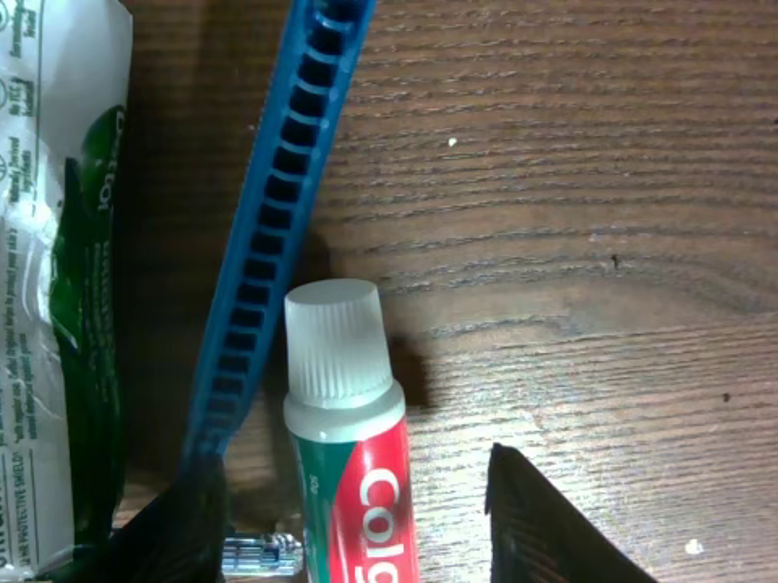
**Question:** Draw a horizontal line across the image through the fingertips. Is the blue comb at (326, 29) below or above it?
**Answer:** above

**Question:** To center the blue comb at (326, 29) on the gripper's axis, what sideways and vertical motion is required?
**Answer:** left 2 mm; up 74 mm

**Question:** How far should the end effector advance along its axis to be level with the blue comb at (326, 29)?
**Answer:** ~20 mm

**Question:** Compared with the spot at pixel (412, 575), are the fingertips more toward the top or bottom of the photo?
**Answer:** top

